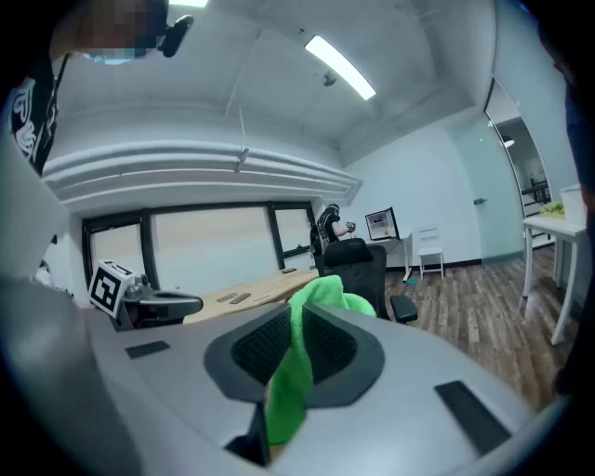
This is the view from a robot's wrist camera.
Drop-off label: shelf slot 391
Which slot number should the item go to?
Slot 391

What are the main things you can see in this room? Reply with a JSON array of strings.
["green cloth", "black office chair", "white chair", "wooden desk", "monitor", "white table", "windows", "ceiling light", "pipes", "glass door", "people", "black-and-white marker cube"]

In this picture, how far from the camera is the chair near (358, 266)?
approximately 92 cm

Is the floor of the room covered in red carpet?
No, it's wood-look flooring.

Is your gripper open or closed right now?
Closed, pinching something.

